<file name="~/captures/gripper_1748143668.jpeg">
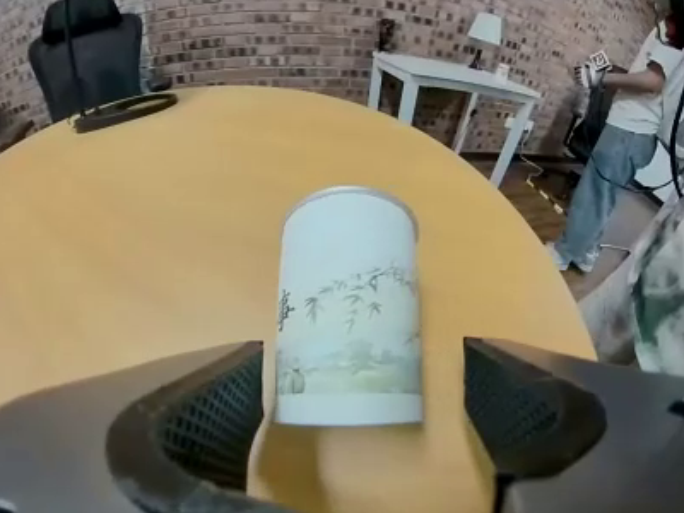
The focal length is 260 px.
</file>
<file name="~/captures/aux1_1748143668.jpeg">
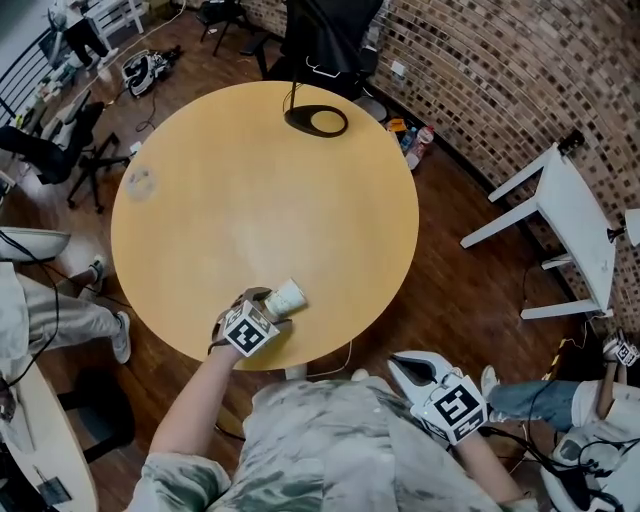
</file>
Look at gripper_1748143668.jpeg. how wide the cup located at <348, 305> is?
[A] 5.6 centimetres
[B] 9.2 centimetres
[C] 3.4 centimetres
[A] 5.6 centimetres
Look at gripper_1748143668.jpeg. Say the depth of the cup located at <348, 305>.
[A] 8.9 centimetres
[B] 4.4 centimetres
[A] 8.9 centimetres
